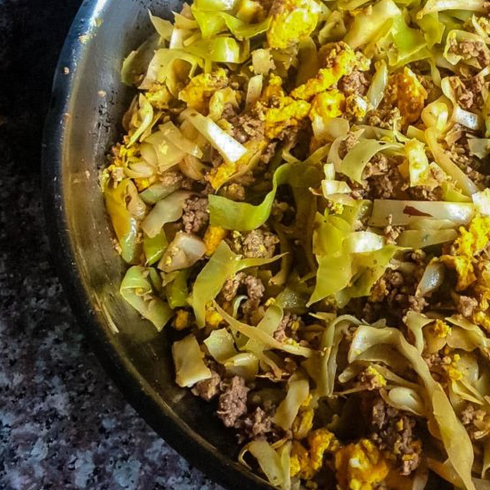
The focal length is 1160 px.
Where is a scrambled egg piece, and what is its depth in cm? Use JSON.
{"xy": [308, 93], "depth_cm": 40.6}
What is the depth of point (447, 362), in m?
0.368
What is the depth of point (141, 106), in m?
0.408
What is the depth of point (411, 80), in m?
0.415
